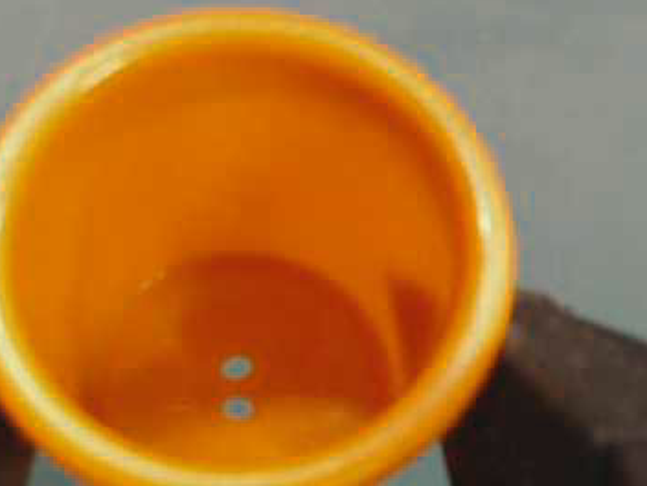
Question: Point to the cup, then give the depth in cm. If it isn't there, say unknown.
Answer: (238, 269), 15.8 cm

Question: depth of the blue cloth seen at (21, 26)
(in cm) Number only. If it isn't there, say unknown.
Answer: unknown

